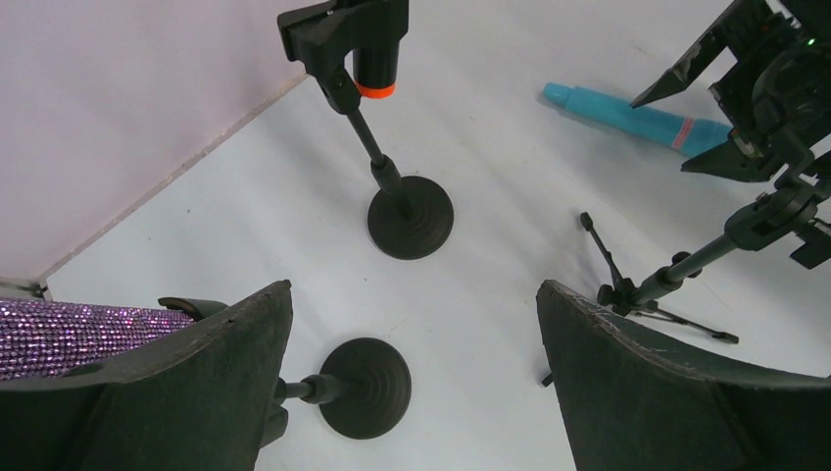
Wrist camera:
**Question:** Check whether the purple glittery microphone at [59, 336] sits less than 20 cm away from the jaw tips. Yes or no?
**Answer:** yes

